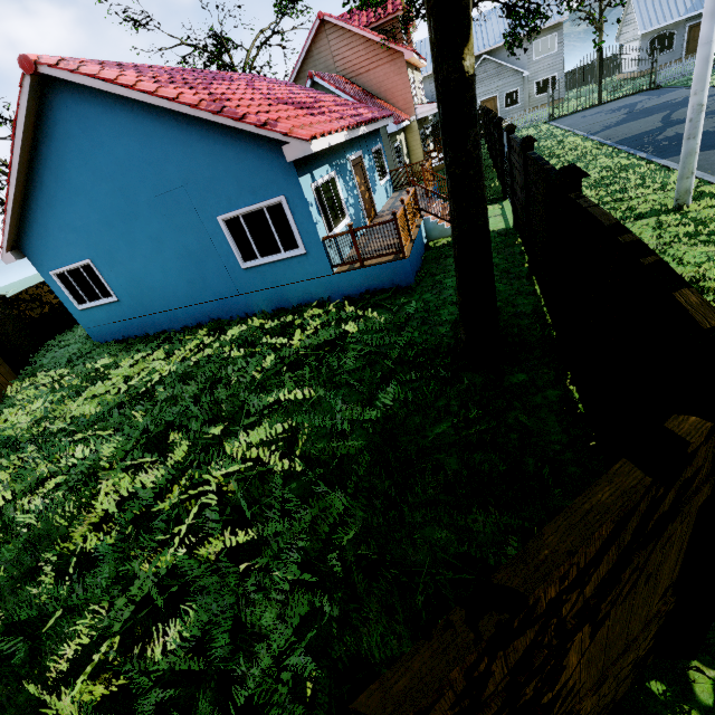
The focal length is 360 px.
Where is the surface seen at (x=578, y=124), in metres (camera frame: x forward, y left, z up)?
(23.08, -14.24, 15.04)

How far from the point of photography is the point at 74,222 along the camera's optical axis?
10.3m

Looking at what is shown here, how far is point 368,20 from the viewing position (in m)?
20.1

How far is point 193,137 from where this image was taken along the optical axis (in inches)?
320

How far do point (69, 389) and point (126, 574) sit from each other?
28.1ft

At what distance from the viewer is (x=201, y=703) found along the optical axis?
10.3ft

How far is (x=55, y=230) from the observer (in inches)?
418

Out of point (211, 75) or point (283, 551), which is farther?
point (211, 75)

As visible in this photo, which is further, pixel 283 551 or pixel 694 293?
pixel 283 551

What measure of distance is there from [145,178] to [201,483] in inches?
309

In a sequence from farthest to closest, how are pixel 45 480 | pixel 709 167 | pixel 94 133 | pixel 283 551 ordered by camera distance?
1. pixel 709 167
2. pixel 94 133
3. pixel 45 480
4. pixel 283 551

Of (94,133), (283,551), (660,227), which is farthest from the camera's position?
(94,133)

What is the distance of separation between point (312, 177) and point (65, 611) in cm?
903

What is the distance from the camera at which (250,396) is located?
675cm

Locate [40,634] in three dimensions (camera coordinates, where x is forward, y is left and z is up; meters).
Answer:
(4.09, 3.62, -3.16)

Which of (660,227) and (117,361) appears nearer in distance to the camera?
(660,227)

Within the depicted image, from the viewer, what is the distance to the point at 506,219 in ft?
37.1

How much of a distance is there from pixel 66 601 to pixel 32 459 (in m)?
4.21

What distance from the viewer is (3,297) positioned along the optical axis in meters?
14.8

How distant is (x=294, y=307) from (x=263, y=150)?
3841 mm

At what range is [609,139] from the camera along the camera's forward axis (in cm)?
1702

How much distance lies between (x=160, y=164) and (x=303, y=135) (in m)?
3.89

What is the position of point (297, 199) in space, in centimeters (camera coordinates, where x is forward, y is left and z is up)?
(836, 140, 370)
